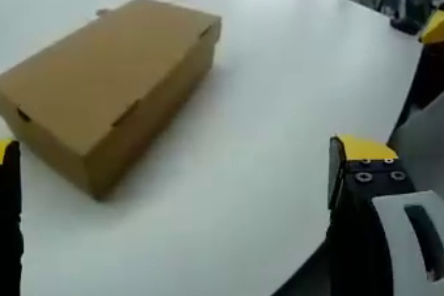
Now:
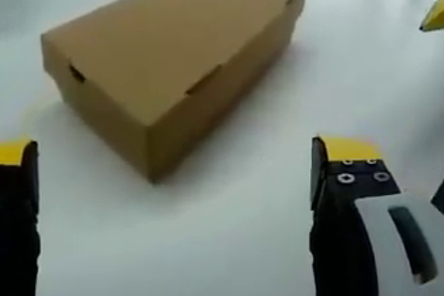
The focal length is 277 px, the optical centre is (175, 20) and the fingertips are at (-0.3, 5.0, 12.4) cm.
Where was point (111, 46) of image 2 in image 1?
[49, 89]
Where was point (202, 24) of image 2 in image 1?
[125, 63]
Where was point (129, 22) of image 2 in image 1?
[62, 66]
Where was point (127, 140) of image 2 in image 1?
[69, 166]
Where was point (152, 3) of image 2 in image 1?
[84, 42]
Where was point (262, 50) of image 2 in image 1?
[181, 79]
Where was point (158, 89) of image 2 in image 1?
[91, 121]
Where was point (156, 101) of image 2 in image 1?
[89, 133]
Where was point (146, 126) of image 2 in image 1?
[82, 156]
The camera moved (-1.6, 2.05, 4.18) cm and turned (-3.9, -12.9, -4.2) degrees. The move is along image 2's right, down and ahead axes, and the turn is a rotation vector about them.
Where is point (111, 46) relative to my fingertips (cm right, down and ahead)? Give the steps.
Match in image 1: (49, 89)
Lens distortion: too large to triangulate
Depth ~ 23.4 cm
Right of the camera = (x - centre x) * depth / focal length = (111 - 175) * 23.4 / 277 = -5.4 cm
Down from the camera = (y - centre y) * depth / focal length = (46 - 20) * 23.4 / 277 = 2.2 cm
From the fingertips = (right, down, depth) - fingertips = (-5.4, 2.2, 23.4) - (-0.3, 5.0, 12.4) = (-5.1, -2.8, 11.0) cm
Between the fingers? no
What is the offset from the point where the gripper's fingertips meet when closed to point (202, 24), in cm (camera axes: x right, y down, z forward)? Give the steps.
Match in image 1: (125, 63)
Lens distortion: small
Without the rotation = (125, 63) rotated by (3.9, 12.9, 4.2) degrees = (186, 42)
Disparity in y = 42 - 24 = 18 px
Pixels from centre = 42 - 20 = 22 px
Depth = (focal length * move down - pixels from centre * move ahead) / disparity = (277 * 2.05 - 22 * 4.18) / 18 = (567.85 - 91.96) / 18 = 475.89 / 18 = 26.4 cm
Right of the camera = (x - centre x) * depth / focal length = (202 - 175) * 26.4 / 277 = 2.6 cm
Down from the camera = (y - centre y) * depth / focal length = (24 - 20) * 26.4 / 277 = 0.4 cm
From the fingertips = (right, down, depth) - fingertips = (2.6, 0.4, 26.4) - (-0.3, 5.0, 12.4) = (2.9, -4.6, 14.0) cm
Between the fingers? no
